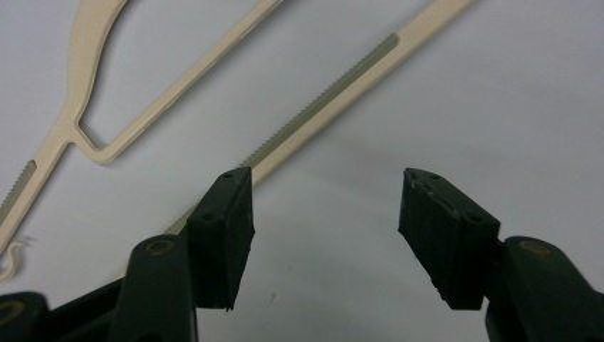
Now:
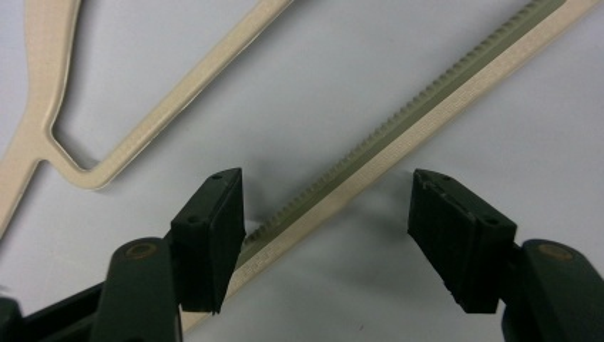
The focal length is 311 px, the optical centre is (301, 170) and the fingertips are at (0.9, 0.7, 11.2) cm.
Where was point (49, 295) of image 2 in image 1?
[63, 245]
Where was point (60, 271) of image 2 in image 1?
[74, 225]
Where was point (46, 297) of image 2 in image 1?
[62, 246]
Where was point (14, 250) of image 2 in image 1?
[42, 209]
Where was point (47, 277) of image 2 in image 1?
[64, 230]
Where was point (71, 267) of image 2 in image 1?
[82, 222]
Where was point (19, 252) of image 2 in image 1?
[46, 211]
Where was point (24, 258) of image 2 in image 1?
[49, 215]
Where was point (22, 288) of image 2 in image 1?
[44, 239]
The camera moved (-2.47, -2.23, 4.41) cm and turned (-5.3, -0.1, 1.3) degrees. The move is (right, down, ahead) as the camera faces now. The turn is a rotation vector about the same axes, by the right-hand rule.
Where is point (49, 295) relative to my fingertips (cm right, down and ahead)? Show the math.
In image 1: (63, 245)
Lens distortion: small
Corrected for the turn = (63, 245) rotated by (5.3, 0.1, -1.3) degrees = (70, 220)
Shift in y = 220 - 295 = -75 px
Pixels from centre = 220 - 170 = 50 px
Depth = (focal length × move down - pixels from centre × move ahead) / shift = (311 × (-2.23) - 50 × 4.41) / (-75) = (-693.53 - 220.5) / (-75) = -914.03 / (-75) = 12.2 cm
Right of the camera = (x - centre x) × depth / focal length = (49 - 301) × 12.2 / 311 = -9.9 cm
Down from the camera = (y - centre y) × depth / focal length = (295 - 170) × 12.2 / 311 = 4.9 cm
From the fingertips = (right, down, depth) - fingertips = (-9.9, 4.9, 12.2) - (0.9, 0.7, 11.2) = (-10.8, 4.2, 1.0) cm
Between the fingers? no
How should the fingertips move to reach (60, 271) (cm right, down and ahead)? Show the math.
In image 1: (74, 225)
Lens distortion: small
Corrected for the turn = (74, 225) rotated by (5.3, 0.1, -1.3) degrees = (79, 201)
Shift in y = 201 - 271 = -70 px
Pixels from centre = 201 - 170 = 31 px
Depth = (focal length × move down - pixels from centre × move ahead) / shift = (311 × (-2.23) - 31 × 4.41) / (-70) = (-693.53 - 136.71) / (-70) = -830.24 / (-70) = 11.9 cm
Right of the camera = (x - centre x) × depth / focal length = (60 - 301) × 11.9 / 311 = -9.2 cm
Down from the camera = (y - centre y) × depth / focal length = (271 - 170) × 11.9 / 311 = 3.9 cm
From the fingertips = (right, down, depth) - fingertips = (-9.2, 3.9, 11.9) - (0.9, 0.7, 11.2) = (-10.1, 3.2, 0.7) cm
Between the fingers? no
